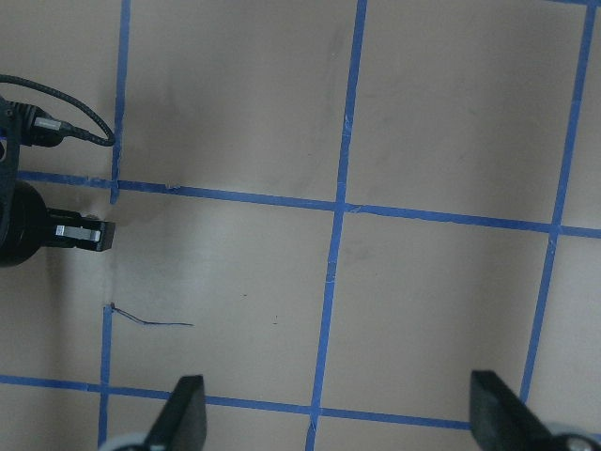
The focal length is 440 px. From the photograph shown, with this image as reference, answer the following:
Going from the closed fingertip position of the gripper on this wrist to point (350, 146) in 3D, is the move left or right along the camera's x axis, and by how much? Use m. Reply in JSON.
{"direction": "right", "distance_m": 0.040}

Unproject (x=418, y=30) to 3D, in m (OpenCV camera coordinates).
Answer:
(0.120, -0.202, 0.453)

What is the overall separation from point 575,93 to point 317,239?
0.31 m

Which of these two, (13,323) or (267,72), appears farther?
(13,323)

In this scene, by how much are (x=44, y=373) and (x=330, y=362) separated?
333 millimetres

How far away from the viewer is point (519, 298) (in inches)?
19.31

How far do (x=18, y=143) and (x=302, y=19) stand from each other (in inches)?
11.44

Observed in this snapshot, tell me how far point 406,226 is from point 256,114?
7.98 inches

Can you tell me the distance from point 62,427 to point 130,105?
0.38 metres

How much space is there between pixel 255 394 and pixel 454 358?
232mm

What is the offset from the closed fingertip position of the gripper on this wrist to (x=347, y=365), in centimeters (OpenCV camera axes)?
(4.1, 10.4, 34.3)

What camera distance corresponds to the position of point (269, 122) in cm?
46.6

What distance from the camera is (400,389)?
50.6 centimetres

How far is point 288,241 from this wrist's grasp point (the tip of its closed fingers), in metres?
0.33

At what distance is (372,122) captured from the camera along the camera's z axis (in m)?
0.47

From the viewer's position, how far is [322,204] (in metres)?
0.48

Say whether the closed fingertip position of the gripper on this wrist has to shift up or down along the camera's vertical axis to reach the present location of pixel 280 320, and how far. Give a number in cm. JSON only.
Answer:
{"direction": "down", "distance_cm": 5.1}

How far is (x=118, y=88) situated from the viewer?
1.519 feet

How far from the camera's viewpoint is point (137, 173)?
475 mm

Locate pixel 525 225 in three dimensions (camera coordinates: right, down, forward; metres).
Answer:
(0.245, -0.001, 0.479)

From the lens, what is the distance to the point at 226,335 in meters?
0.50

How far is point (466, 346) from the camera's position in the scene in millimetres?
499

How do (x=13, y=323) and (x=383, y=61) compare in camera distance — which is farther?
(x=13, y=323)

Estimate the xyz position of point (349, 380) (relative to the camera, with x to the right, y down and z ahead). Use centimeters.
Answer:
(5.5, 17.8, 50.5)
